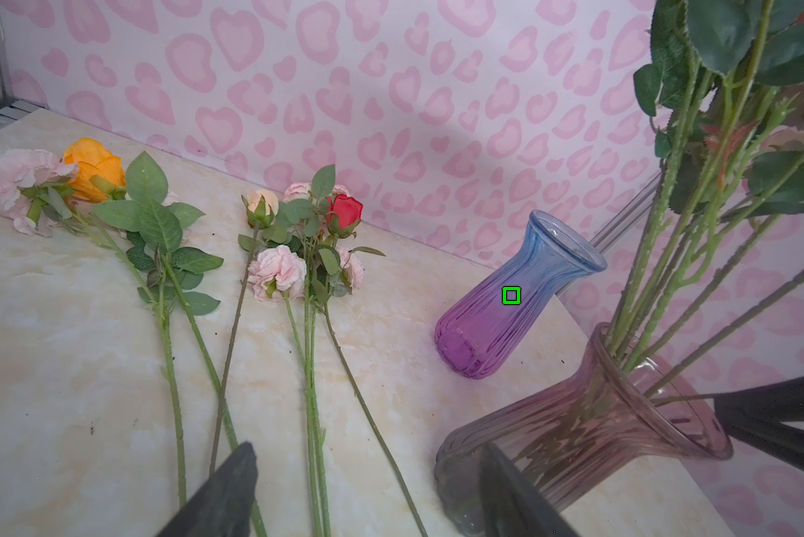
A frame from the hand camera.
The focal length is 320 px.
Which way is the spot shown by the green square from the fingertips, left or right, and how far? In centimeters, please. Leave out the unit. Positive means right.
19.1

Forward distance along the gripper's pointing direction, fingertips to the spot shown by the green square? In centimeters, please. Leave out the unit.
28.7

